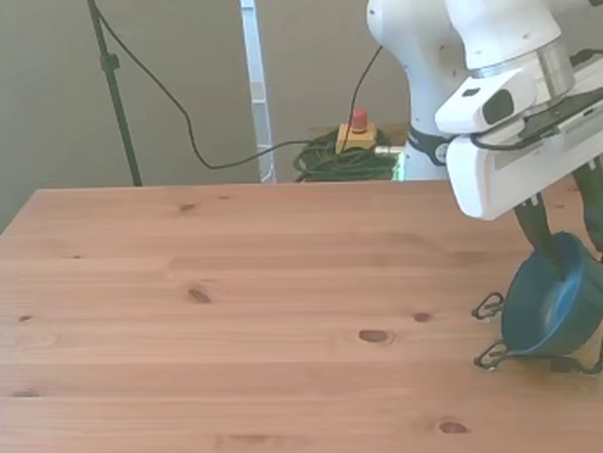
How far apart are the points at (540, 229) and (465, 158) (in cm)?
11.2
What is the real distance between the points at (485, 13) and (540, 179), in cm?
15.8
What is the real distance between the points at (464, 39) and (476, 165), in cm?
11.4
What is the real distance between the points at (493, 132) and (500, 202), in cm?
6.4
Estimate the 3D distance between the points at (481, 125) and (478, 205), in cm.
7.2
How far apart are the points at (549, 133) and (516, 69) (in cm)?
7.9
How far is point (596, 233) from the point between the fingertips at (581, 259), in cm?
3.2
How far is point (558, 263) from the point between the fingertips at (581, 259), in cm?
4.0
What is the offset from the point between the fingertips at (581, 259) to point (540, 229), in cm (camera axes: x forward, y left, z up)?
-4.0, 5.2, 2.9
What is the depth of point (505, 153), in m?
0.612
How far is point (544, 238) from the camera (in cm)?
64.7
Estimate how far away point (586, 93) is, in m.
0.639
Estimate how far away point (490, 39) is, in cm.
58.4
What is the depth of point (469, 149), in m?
0.592
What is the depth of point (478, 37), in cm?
59.0
